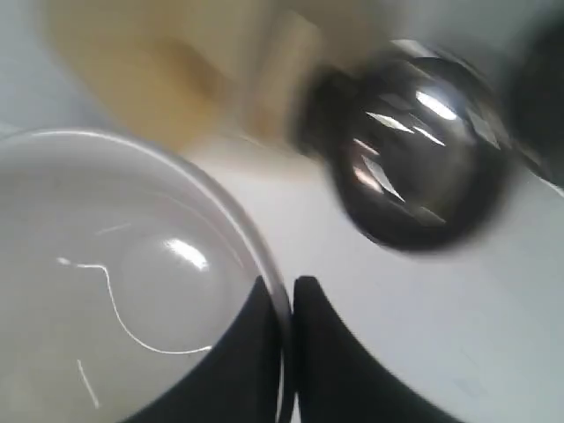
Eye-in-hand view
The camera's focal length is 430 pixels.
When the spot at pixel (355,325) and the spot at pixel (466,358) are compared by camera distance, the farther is the spot at pixel (355,325).
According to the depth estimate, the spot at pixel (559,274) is 0.26 m from the camera.
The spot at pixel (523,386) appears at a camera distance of 0.27 m.
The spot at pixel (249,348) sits 0.08 m from the camera.
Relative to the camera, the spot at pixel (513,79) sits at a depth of 0.28 m.
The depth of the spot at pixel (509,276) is 0.28 m.
